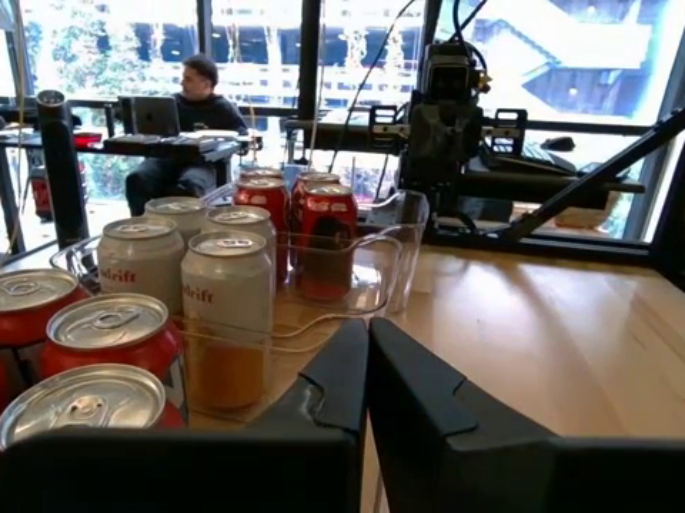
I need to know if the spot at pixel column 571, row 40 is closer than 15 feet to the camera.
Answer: Yes.
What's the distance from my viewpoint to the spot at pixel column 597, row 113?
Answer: ~8.9 feet.
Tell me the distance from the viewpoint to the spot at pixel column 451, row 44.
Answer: ~1.8 feet.
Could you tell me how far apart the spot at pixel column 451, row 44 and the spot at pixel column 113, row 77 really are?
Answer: ~10.1 feet.
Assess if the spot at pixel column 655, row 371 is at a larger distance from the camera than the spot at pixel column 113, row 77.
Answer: No.
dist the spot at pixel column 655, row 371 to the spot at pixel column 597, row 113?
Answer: ~8.9 feet.
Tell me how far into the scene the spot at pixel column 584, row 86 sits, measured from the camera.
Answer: ~8.8 feet.
